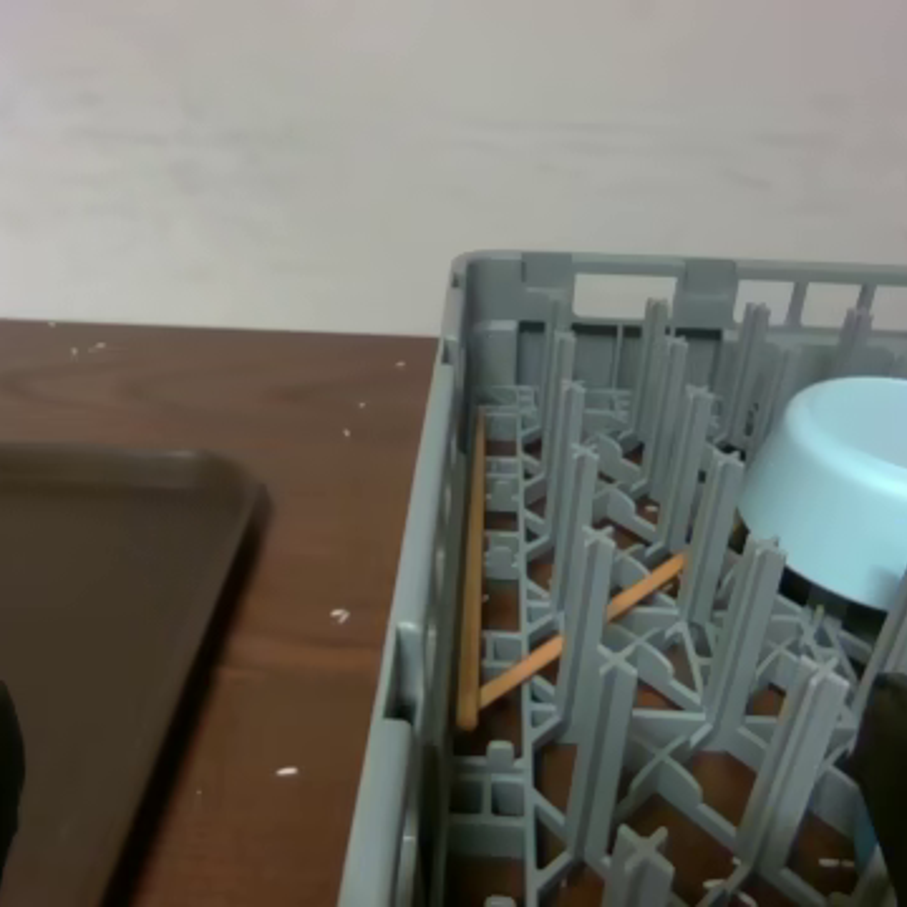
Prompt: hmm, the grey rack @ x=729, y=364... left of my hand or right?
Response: Right, as far as I can tell.

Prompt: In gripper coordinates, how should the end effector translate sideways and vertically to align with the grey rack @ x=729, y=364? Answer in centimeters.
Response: You'd move 17.1 centimeters right and 8.8 centimeters down.

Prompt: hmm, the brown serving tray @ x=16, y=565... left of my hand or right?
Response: Left, as far as I can tell.

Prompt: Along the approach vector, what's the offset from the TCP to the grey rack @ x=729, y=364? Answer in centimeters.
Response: About 40.4 centimeters.

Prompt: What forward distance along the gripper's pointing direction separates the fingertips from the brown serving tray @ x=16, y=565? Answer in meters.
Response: 0.248 meters forward.

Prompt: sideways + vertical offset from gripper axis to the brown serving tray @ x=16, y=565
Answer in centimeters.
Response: Shift 20.0 centimeters left and 13.5 centimeters down.

